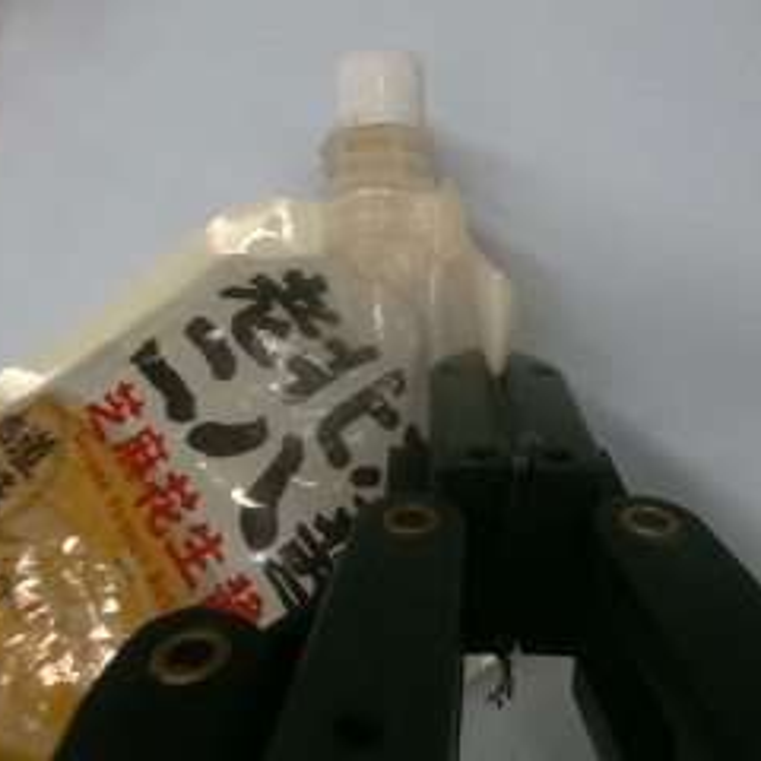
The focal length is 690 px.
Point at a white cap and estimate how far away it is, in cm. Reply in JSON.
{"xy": [382, 87], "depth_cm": 12.6}
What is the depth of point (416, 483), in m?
0.09
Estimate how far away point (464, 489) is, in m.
0.08
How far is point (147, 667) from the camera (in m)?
0.06
